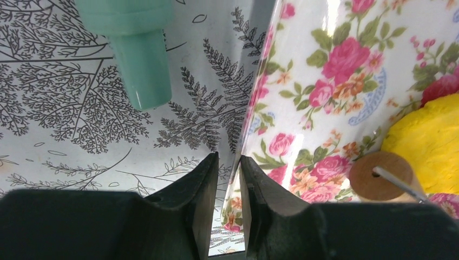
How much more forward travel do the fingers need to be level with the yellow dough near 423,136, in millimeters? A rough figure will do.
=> 14
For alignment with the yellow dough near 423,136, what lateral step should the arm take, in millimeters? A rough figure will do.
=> 130 to the right
